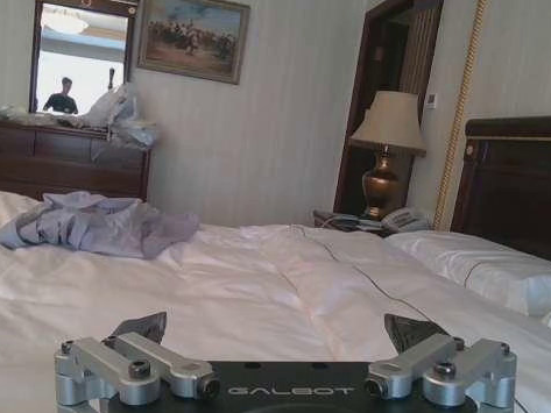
Does the camera see pixel column 404, row 262 at a greater distance than pixel column 261, row 86? -> No.
Could you estimate how far pixel column 280, row 86 is from the camera? Roughly is fine. Tell me briefly. -> About 371 cm from the camera.
Estimate depth: pixel column 329, row 4. Roughly is fine. Tell me briefly. -> About 369 cm.
Give me the depth of pixel column 252, row 104. Roughly is fine. Tell me briefly. -> Maybe 369 cm.
What's the range from the camera to pixel column 274, row 45? Roughly is fine. Tell me briefly. -> Roughly 365 cm from the viewpoint.
What depth does the camera see pixel column 254, row 72 at? Roughly is fine. Answer in a sentence. -> The camera is 365 cm from pixel column 254, row 72.
